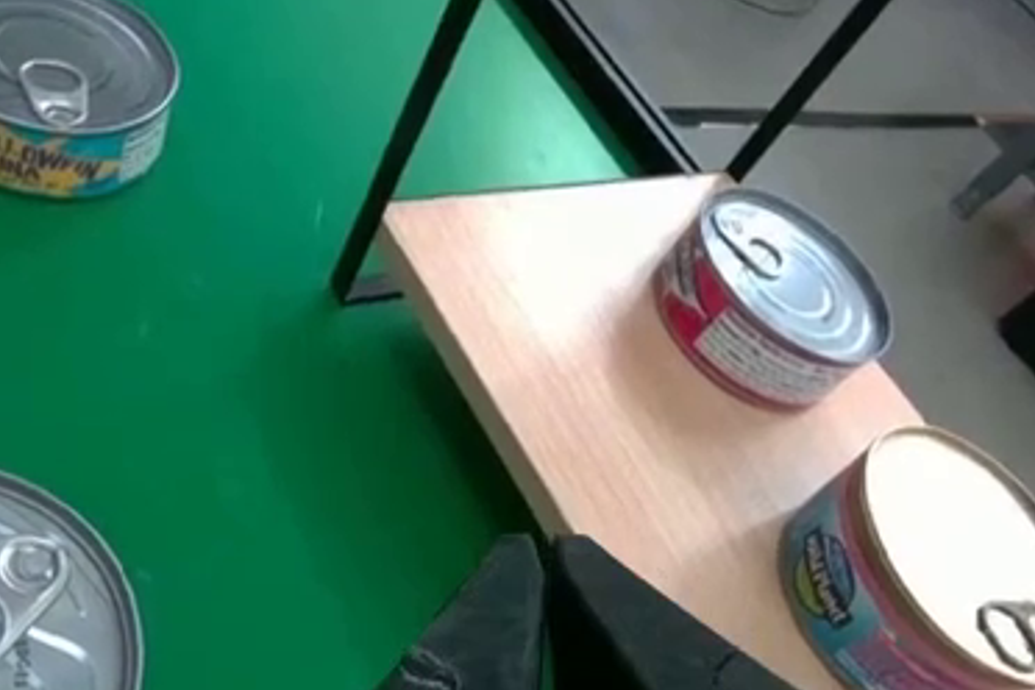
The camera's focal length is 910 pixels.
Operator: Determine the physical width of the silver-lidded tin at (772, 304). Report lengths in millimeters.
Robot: Best guess: 75 millimeters.
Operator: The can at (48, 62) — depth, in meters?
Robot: That's 0.303 meters.
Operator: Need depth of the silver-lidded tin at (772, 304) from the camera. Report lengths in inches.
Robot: Estimated at 12.5 inches.
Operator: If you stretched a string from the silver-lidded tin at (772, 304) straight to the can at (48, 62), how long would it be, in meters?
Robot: ~0.262 meters
